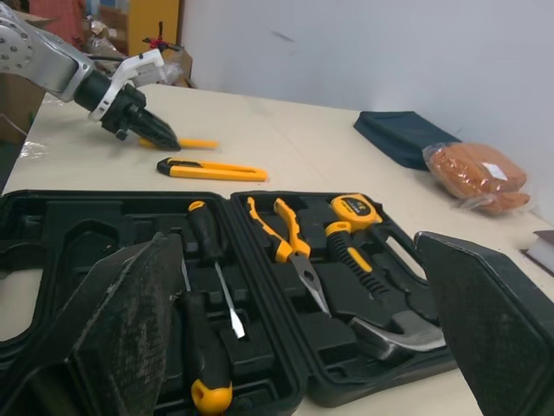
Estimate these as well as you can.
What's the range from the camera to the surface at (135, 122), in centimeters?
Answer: I'd estimate 43.7 centimeters.
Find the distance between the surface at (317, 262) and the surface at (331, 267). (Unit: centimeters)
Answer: It's about 2.6 centimeters.
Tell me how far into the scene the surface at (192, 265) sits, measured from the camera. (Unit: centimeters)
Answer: The camera is 28.5 centimeters from the surface at (192, 265).
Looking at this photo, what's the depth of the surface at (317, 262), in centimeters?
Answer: The depth is 32.8 centimeters.
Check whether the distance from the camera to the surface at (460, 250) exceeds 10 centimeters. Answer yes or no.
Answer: No
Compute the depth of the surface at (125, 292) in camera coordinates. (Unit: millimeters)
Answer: The depth is 64 millimeters.
